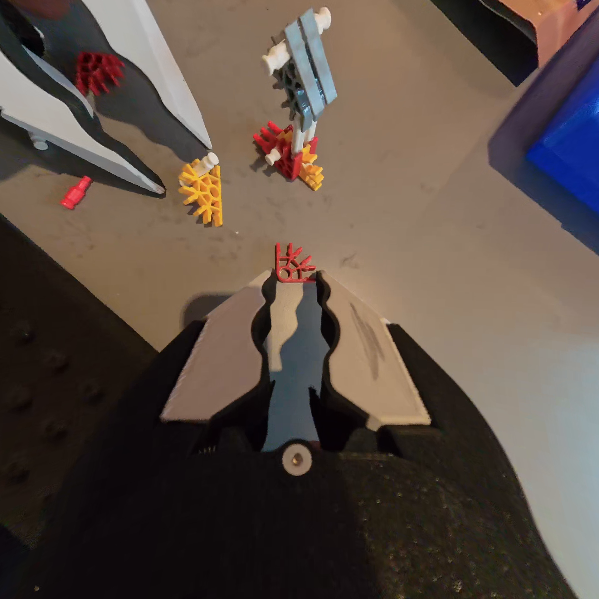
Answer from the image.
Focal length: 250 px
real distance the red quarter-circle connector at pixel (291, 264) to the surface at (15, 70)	5 in
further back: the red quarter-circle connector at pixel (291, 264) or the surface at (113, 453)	The red quarter-circle connector at pixel (291, 264)
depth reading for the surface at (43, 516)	5 in
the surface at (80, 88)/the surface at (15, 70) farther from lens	The surface at (80, 88)
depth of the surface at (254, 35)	7 in
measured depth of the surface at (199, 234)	6 in
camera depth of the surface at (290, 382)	6 in
